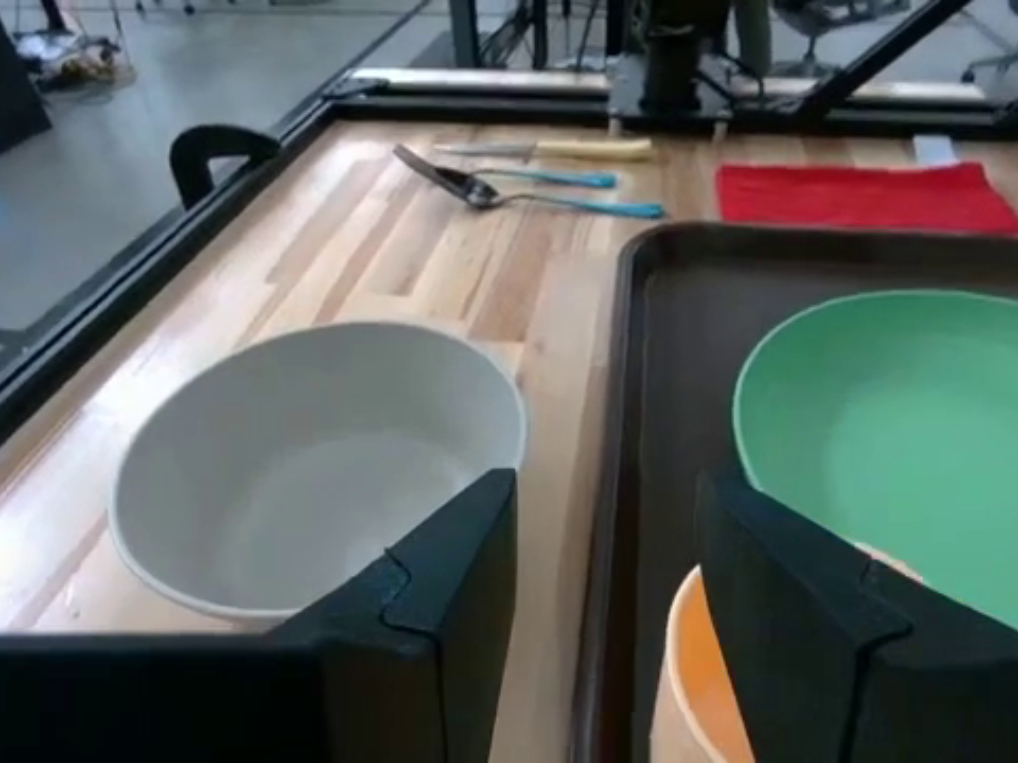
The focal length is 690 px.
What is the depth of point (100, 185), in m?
2.723
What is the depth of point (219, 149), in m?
0.628
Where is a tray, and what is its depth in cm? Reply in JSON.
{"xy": [715, 278], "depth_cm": 50.2}
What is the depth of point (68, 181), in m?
2.757
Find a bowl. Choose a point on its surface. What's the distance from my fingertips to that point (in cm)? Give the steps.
Where the fingertips would meet: pixel (617, 507), depth ≈ 11.0 cm
Bowl: pixel (317, 444), depth ≈ 36.4 cm
Ahead = object depth - fingertip depth = 36.4 - 11.0 = 25.4 cm
Right of the fingertips ≈ -13.6 cm
Down from the fingertips ≈ 1.1 cm
Distance = √(ahead² + right² + down²) = √(25.4² + (-13.6)² + 1.1²) = 28.8 cm
